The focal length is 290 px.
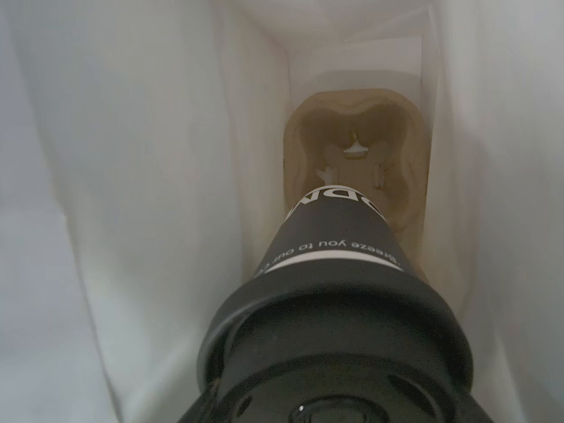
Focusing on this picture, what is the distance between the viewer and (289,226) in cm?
11.0

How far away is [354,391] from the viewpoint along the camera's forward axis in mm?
72

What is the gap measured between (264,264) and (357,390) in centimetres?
4.7

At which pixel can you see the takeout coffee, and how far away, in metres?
(335, 249), 0.087 metres

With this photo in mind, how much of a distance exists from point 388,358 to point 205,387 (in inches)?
2.22

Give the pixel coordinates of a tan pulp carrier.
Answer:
(358, 140)

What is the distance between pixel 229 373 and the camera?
77 mm

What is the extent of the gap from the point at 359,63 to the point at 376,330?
206mm

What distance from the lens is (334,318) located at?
0.074m

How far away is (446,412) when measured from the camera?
6.8 cm

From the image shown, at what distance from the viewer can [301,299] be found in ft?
0.261

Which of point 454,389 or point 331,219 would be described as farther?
point 331,219

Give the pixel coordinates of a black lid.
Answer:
(335, 317)

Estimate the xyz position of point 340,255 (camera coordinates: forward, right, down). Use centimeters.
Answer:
(8.3, 1.8, 1.2)

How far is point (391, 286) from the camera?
7.5 cm

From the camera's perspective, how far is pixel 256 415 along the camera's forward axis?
7.6 cm

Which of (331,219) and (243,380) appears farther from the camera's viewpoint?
(331,219)

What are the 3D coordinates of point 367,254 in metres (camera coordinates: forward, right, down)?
(0.085, 0.026, 0.012)

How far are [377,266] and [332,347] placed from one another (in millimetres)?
24
